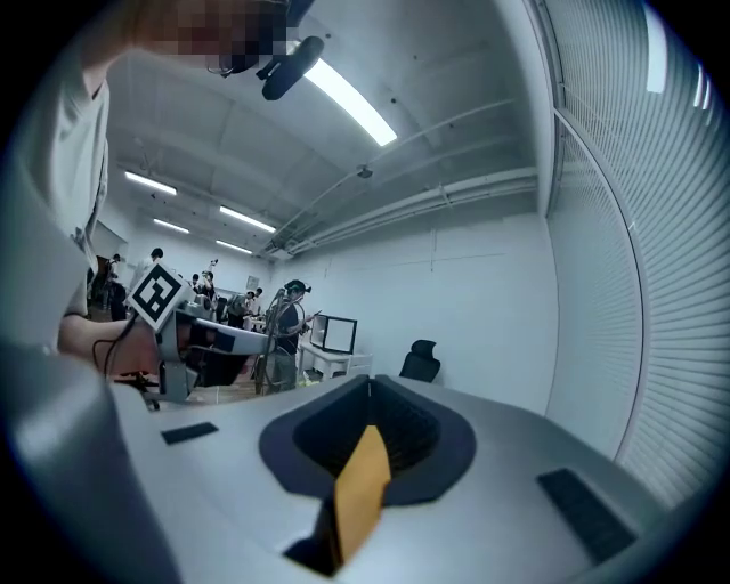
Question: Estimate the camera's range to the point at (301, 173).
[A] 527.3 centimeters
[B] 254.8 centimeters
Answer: B

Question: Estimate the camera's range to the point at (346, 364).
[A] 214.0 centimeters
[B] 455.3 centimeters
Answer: A

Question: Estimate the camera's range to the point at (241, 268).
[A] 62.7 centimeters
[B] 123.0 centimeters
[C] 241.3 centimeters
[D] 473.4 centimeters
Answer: D

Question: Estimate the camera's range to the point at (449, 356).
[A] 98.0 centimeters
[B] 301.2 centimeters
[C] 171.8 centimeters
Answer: C

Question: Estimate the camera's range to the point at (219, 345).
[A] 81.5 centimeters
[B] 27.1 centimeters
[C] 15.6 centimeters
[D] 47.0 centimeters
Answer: C

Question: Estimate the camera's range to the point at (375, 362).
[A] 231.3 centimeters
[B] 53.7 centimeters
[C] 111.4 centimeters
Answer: A

